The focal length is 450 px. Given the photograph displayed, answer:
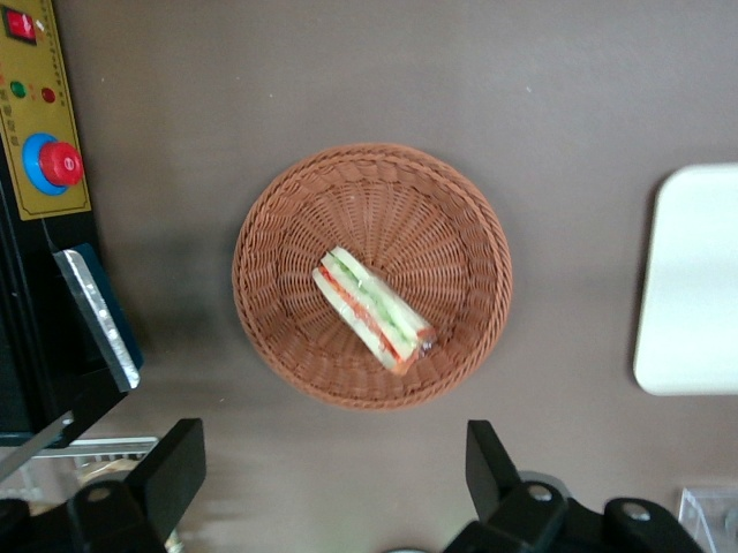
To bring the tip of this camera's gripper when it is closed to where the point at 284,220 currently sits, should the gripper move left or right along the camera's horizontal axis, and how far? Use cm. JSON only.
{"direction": "left", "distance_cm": 8.3}

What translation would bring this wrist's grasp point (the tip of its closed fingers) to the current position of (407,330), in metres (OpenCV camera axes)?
(0.045, -0.008, 0.255)

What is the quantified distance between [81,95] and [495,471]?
1.835 feet

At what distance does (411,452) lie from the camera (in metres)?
0.592

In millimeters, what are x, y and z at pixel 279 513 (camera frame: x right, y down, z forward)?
(-132, 329, 634)

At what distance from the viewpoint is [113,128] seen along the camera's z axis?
0.486 metres

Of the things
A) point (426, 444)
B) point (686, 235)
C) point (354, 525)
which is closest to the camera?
point (686, 235)

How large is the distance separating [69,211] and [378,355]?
349mm

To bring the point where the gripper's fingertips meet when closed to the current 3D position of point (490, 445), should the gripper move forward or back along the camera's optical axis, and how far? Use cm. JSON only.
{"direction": "back", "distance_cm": 3.7}

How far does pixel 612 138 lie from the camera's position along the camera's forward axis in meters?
0.464

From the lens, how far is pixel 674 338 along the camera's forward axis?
0.520 metres

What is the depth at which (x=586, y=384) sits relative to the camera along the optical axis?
1.801ft

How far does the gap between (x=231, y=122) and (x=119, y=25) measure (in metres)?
0.143

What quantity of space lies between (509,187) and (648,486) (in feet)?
1.461

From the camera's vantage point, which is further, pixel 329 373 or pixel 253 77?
pixel 329 373

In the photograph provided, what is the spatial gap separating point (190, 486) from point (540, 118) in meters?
0.460

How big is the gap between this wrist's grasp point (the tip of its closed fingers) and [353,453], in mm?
469

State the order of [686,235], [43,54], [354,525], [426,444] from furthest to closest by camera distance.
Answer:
[354,525], [426,444], [686,235], [43,54]

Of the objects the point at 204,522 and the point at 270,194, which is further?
the point at 204,522

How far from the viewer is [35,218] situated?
1.353 ft

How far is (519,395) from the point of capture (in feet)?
1.833

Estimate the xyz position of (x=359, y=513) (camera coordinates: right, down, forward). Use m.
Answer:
(-0.018, 0.325, 0.626)

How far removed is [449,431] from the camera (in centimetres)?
57.9

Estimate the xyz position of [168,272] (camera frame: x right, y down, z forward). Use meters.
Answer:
(-0.243, -0.012, 0.533)

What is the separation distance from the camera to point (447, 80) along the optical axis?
45.5cm

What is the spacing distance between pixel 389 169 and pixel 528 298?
223 millimetres

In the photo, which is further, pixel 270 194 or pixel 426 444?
pixel 426 444
